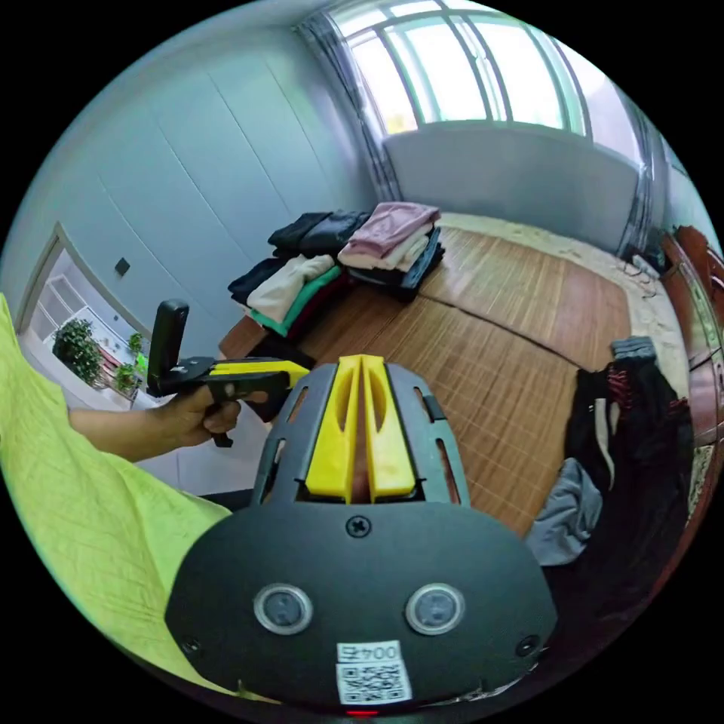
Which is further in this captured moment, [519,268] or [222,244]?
[222,244]

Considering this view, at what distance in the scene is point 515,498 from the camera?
1.042ft

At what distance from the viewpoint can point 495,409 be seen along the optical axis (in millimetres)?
431

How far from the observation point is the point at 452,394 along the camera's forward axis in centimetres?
48.8

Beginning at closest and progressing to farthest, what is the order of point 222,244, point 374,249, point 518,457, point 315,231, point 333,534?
point 333,534 → point 518,457 → point 374,249 → point 315,231 → point 222,244

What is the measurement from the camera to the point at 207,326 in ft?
4.258

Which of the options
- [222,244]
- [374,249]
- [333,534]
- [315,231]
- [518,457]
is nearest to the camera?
[333,534]

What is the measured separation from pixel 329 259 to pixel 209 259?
1.062 meters

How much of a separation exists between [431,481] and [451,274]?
813 mm

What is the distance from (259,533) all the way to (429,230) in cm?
81.2

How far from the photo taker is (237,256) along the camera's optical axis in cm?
123.6

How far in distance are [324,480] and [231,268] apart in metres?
1.683

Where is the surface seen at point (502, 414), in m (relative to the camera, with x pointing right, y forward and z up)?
(0.319, 0.420, -0.109)

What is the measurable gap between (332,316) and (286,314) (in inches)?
6.80

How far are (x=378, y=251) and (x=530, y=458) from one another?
65.5 centimetres

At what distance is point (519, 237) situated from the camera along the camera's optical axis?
0.712 meters

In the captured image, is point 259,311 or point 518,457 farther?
point 259,311

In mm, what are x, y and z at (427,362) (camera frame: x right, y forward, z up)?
(173, 559, 13)

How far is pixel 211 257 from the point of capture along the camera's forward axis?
43.50 inches

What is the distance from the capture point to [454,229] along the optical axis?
874mm

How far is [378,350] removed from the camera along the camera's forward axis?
0.631m

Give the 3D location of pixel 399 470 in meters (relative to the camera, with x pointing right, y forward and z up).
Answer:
(0.012, 0.064, -0.034)

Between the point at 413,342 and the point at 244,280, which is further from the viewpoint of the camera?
the point at 244,280
